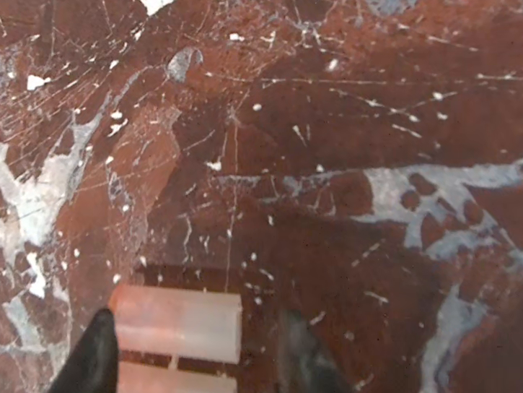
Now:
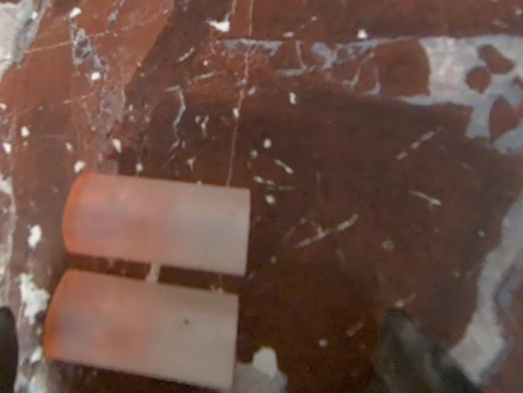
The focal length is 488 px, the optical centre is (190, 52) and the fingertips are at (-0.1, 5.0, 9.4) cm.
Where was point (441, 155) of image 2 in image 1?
[386, 262]
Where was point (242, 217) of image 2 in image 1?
[234, 316]
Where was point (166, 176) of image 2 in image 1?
[179, 285]
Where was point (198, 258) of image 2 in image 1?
[204, 350]
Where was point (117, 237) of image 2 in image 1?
[145, 334]
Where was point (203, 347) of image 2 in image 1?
out of view
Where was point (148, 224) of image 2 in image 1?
[167, 323]
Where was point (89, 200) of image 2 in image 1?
[124, 305]
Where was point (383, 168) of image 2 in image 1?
[342, 274]
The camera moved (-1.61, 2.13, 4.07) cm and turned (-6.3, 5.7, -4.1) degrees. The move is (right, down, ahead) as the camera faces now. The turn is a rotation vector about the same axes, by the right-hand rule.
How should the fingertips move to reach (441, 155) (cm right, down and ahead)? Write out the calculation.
Match in image 1: (386, 262)
Lens distortion: small
Corrected for the turn = (386, 262) rotated by (6.3, -5.7, 4.1) degrees = (313, 206)
Disparity in x = 313 − 441 = -128 px
Pixels from centre = 313 − 190 = 123 px
Depth = (focal length × move right − pixels from centre × move ahead) ÷ disparity = (488 × (-1.61) − 123 × 4.07) ÷ (-128) = (-785.68 − 500.61) ÷ (-128) = -1286.29 ÷ (-128) = 10.0 cm
Right of the camera = (x − centre x) × depth ÷ focal length = (441 − 190) × 10.0 ÷ 488 = 5.1 cm
Down from the camera = (y − centre y) × depth ÷ focal length = (155 − 52) × 10.0 ÷ 488 = 2.1 cm
From the fingertips = (right, down, depth) − fingertips = (5.1, 2.1, 10.0) − (-0.1, 5.0, 9.4) = (5.2, -2.9, 0.6) cm
Is that point where the fingertips would close? no
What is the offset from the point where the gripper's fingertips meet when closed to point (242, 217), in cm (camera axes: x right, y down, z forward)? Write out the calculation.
Match in image 1: (234, 316)
Lens distortion: small
Corrected for the turn = (234, 316) rotated by (6.3, -5.7, 4.1) degrees = (168, 250)
Disparity in x = 168 − 242 = -74 px
Pixels from centre = 168 − 190 = -22 px
Depth = (focal length × move right − pixels from centre × move ahead) ÷ disparity = (488 × (-1.61) − (-22) × 4.07) ÷ (-74) = (-785.68 − (-89.54)) ÷ (-74) = -696.14 ÷ (-74) = 9.4 cm
Right of the camera ≈ 1.0 cm
Down from the camera ≈ 3.0 cm
From the fingertips = (right, down, depth) − fingertips = (1.0, 3.0, 9.4) − (-0.1, 5.0, 9.4) = (1.1, -2.0, 0.0) cm
Is that point where the fingertips would close? no
